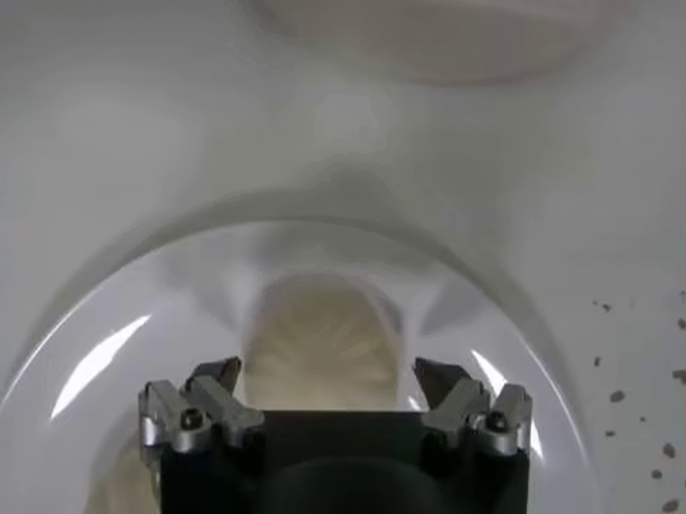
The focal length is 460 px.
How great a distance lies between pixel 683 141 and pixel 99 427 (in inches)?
14.67

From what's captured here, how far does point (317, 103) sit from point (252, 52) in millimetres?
50

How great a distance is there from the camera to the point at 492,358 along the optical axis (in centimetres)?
25.5

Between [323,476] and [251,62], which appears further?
[251,62]

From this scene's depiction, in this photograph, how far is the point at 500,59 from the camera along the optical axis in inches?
11.18

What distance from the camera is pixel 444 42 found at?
0.926 feet

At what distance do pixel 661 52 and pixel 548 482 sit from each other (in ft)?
0.851

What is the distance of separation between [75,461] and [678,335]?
343 mm

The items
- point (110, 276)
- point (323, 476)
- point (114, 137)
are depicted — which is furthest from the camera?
point (114, 137)

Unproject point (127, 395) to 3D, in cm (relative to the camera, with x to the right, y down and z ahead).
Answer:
(-11.7, 7.5, 24.1)

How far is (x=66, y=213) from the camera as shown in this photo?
25.4 centimetres

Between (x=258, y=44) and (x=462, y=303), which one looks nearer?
(x=462, y=303)

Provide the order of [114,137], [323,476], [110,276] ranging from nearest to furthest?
1. [323,476]
2. [110,276]
3. [114,137]

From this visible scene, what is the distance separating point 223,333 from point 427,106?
177 millimetres

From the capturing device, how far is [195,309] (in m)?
0.245

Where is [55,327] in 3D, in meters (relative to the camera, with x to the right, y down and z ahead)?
(-0.149, 0.036, 0.226)

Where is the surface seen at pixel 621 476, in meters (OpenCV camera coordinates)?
(0.155, 0.122, 0.268)

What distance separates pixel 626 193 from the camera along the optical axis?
28.2 centimetres

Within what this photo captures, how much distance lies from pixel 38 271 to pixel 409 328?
213 millimetres

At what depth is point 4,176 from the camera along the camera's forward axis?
0.831 feet

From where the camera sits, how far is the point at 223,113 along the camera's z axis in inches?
10.52

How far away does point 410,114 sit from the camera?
0.906 ft

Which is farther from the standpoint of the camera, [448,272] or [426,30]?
[426,30]
